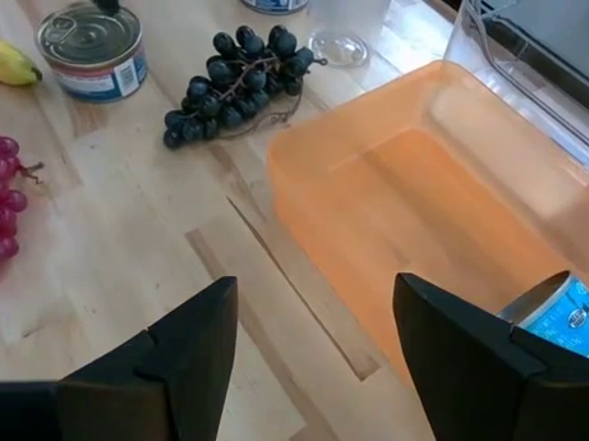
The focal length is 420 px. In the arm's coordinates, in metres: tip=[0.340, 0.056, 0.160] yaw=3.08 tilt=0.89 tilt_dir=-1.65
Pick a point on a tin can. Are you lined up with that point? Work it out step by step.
Tin can: pixel (90, 53)
Going straight down, the gripper lands at: (295, 398)
Gap right in the image: about -0.169 m
Gap up in the image: about 0.257 m
Image right, in the arm's axes = (cos(yaw), sin(yaw)) = (cos(3.08), sin(3.08)) = (-0.998, 0.062)
Image up, in the arm's axes = (-sin(yaw), cos(yaw)) = (-0.062, -0.998)
Move = gap right * image right + gap up * image up = -0.169 * (-0.998, 0.062) + 0.257 * (-0.062, -0.998) = (0.153, -0.267) m
Target = tip + move = (0.340, 0.056) + (0.153, -0.267) = (0.493, -0.211) m
Distance to move = sqrt(0.153^2 + (-0.267)^2) = 0.308 m
Lined up (within 0.02 m)? 0.308 >= 0.02, so no
